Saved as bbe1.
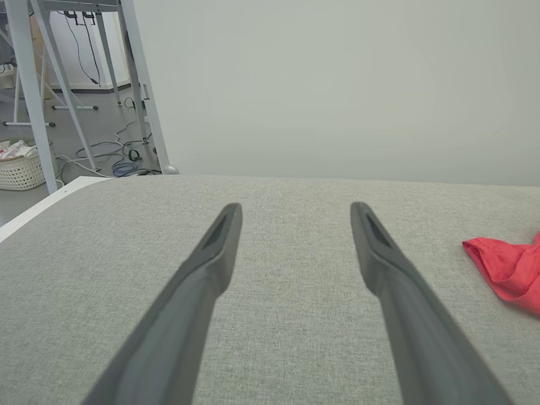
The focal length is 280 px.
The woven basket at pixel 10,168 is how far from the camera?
1069 mm
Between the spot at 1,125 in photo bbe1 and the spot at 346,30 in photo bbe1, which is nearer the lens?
the spot at 346,30 in photo bbe1
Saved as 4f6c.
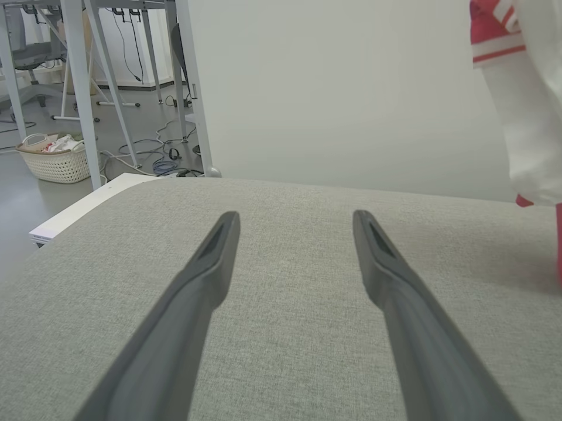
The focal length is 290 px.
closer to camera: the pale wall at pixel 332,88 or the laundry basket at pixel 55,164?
the pale wall
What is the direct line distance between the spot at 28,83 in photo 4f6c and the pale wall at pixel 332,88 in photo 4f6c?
2677 mm
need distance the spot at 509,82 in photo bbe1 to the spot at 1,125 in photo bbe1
2712 mm
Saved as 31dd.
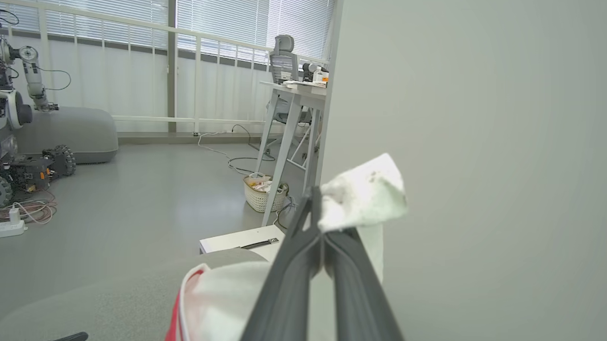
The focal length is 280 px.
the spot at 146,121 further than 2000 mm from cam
yes
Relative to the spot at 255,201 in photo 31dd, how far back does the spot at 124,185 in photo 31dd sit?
255 mm
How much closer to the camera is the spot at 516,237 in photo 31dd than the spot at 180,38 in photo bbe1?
153 mm
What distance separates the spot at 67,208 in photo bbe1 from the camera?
395 mm
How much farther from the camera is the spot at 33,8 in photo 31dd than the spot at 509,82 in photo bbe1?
1658 mm
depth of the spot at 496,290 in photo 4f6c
245 mm
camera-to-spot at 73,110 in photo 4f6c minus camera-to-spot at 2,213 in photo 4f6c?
1027 mm
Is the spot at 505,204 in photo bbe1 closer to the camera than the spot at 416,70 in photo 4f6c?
yes
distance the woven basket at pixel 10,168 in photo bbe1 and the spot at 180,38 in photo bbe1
988 mm
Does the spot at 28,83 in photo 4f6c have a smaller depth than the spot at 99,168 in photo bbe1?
no
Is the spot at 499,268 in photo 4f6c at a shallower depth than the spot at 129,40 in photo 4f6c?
yes
